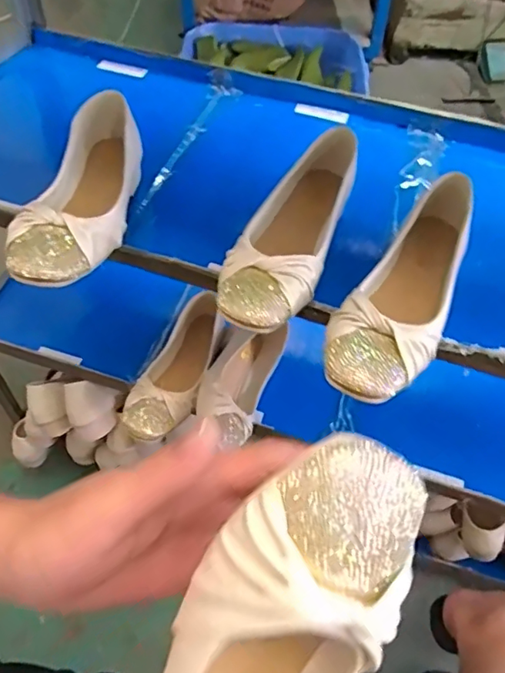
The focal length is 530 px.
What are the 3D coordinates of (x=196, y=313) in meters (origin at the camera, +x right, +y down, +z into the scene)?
(-0.084, -0.035, 0.795)

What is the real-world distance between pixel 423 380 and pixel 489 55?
1.548m

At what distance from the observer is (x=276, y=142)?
27.54 inches

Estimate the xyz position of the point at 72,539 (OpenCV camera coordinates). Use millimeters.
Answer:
(-75, 85, 222)

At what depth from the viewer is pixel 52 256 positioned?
0.444 m

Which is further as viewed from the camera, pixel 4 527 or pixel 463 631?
pixel 463 631

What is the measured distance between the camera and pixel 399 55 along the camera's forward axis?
1938 millimetres

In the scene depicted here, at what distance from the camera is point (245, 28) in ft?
5.927

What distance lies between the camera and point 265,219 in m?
0.522

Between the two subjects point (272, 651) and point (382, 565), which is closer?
point (382, 565)

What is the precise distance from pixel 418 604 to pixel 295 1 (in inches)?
75.35

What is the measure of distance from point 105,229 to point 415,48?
1.870 metres

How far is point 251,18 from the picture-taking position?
6.256ft

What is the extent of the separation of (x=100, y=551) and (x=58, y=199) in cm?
38.8

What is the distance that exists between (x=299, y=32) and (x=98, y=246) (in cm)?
168.7

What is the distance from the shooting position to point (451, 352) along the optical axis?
47.5 centimetres

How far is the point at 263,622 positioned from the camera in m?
0.183

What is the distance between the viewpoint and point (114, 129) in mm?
574

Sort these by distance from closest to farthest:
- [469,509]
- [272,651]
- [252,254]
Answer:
[272,651], [252,254], [469,509]

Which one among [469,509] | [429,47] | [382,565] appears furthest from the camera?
[429,47]

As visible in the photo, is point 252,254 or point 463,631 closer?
point 252,254

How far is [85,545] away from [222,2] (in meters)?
2.043

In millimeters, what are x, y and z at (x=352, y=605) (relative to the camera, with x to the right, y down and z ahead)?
(36, 96, 189)
